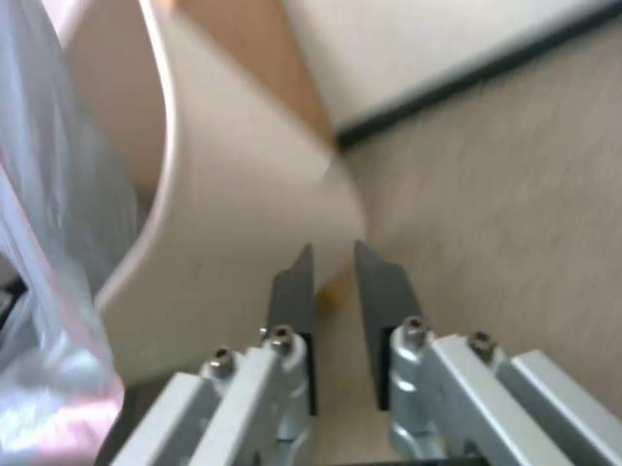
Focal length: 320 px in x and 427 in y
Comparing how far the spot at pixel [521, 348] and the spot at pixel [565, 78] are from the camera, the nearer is the spot at pixel [521, 348].
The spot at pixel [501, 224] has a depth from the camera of 541 millimeters.
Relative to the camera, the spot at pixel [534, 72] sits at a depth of 638 millimeters.
